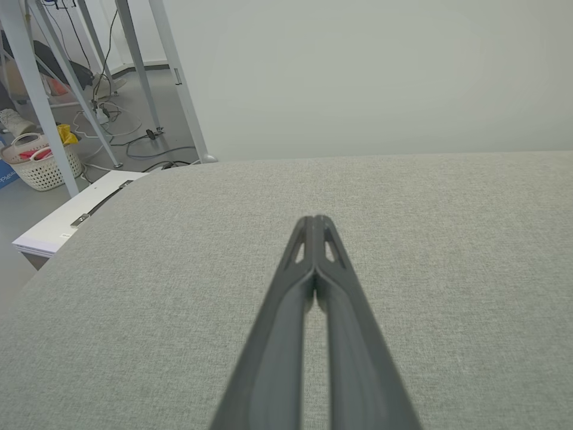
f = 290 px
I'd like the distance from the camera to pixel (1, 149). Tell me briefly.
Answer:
Pixel (1, 149) lies at roughly 50.1 inches from the camera.
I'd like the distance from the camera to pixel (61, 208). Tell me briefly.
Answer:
Pixel (61, 208) lies at roughly 31.4 inches from the camera.
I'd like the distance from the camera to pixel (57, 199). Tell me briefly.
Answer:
Pixel (57, 199) lies at roughly 49.2 inches from the camera.
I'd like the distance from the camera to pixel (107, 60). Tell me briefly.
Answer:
Pixel (107, 60) lies at roughly 100.7 inches from the camera.
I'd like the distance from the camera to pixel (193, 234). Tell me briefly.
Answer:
Pixel (193, 234) lies at roughly 13.5 inches from the camera.
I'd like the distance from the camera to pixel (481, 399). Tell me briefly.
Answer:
Pixel (481, 399) lies at roughly 7.2 inches from the camera.
